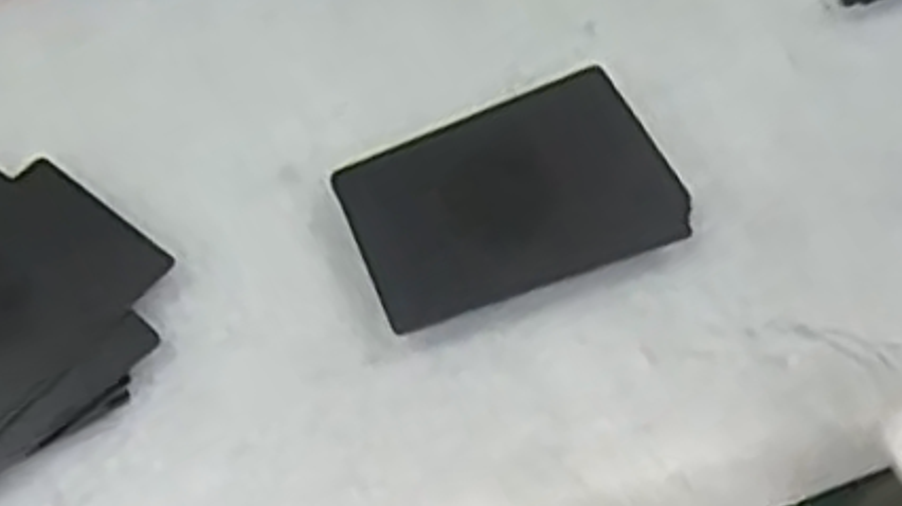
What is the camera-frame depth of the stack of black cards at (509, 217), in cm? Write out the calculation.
Edges: (364, 267), (659, 149)
True span parallel to the image plane ≈ 8.7 cm
Span in pixels = sqrt((659 - 364)^2 + (267 - 149)^2) = 318 px
Focal length ≈ 1220 px
Depth = focal length * true span / span in pixels = 1220 * 8.7 / 318 = 33.4 cm
